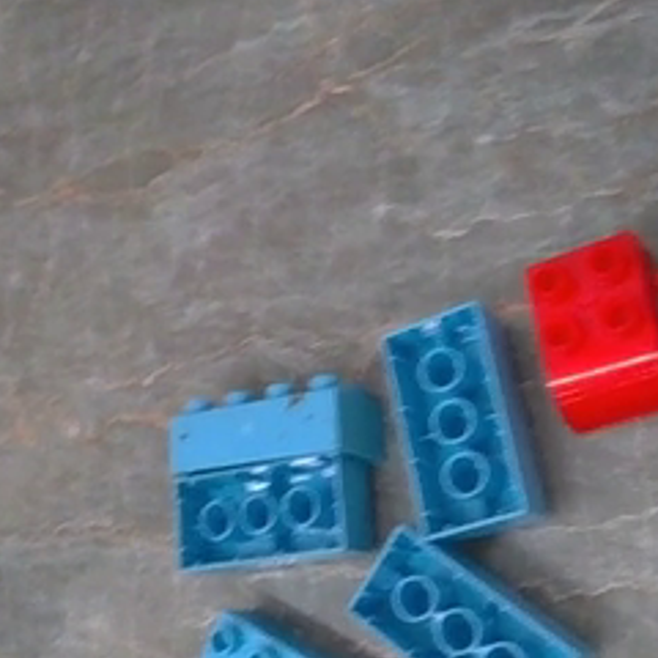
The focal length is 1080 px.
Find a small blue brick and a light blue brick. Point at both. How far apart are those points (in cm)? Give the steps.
Small blue brick: at (429, 604), depth ≈ 31.6 cm
Light blue brick: at (448, 363), depth ≈ 31.8 cm
Gap in the image plane ≈ 7.2 cm
Depth gap = 31.8 - 31.6 = 0.2 cm
Total distance = sqrt(gap in the image plane^2 + depth gap^2) = sqrt(7.2^2 + 0.2^2) = 7.2 cm
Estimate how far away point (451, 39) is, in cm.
34.7
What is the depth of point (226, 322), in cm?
38.6
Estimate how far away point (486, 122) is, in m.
0.337
